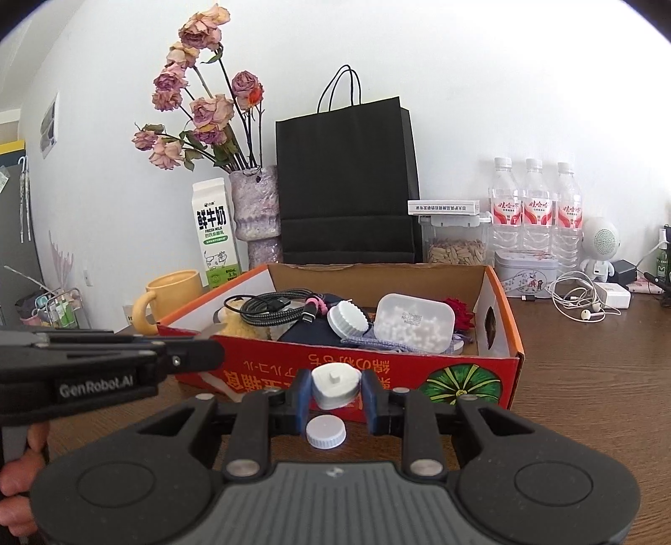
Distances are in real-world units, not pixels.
Between the spot at pixel (412,386) and the spot at pixel (419,105), what's the distance?
Answer: 53.8cm
What distance is the spot at pixel (389,425) from the camera at?
Answer: 9.4cm
Where along the depth axis is the spot at pixel (419,105), counting from the camera?
Answer: 49.8cm
Which is more close to camera, the spot at pixel (412,386) or the spot at pixel (84,302)?
Answer: the spot at pixel (412,386)
How much farther off is the spot at pixel (537,265) than the spot at pixel (259,400)?
Answer: 32.0cm
What depth does the camera see the spot at pixel (368,331) at?
Answer: 27.3cm
Measure the spot at pixel (84,302) to the spot at pixel (537,265), straight line.
Answer: 198.5cm
